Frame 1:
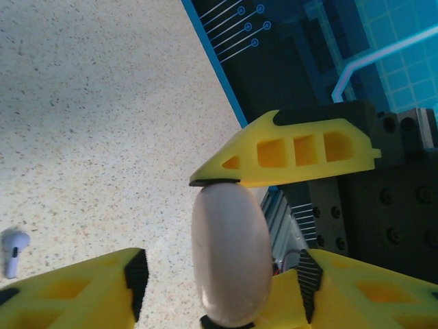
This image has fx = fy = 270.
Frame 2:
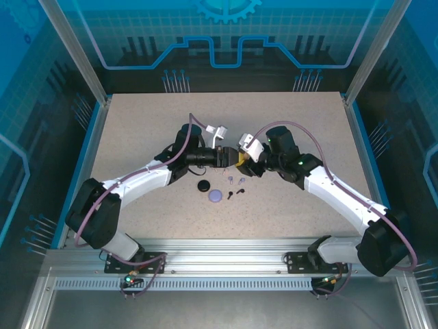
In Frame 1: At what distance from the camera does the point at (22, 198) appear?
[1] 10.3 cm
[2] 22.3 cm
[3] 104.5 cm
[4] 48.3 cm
[2]
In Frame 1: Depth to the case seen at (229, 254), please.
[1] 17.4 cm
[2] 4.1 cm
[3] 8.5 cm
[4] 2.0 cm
[3]
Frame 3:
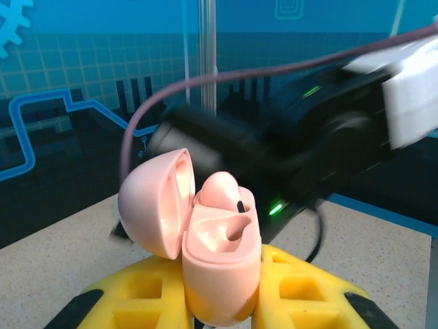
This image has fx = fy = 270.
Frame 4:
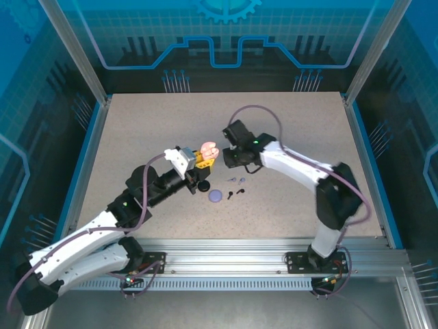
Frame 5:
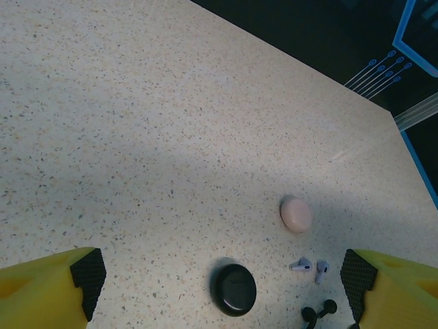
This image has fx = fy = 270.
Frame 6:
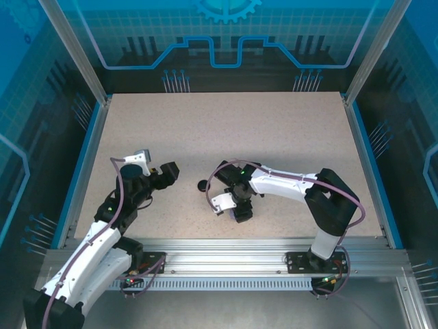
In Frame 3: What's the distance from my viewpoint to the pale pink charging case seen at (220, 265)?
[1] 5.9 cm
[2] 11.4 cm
[1]
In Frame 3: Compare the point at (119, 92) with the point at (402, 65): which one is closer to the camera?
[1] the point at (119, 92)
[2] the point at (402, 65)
[2]
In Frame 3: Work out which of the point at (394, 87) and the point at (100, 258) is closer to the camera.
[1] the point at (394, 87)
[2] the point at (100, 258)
[1]
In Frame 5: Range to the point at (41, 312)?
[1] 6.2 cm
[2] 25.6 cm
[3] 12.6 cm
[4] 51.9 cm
[1]
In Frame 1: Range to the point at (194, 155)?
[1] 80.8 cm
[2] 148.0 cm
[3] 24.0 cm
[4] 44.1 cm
[4]
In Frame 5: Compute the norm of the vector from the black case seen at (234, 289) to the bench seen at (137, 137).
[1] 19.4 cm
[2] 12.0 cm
[1]
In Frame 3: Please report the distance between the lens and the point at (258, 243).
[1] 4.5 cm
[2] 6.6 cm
[2]
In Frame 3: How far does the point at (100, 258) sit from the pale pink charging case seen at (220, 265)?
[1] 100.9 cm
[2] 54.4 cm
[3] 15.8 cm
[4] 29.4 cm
[2]
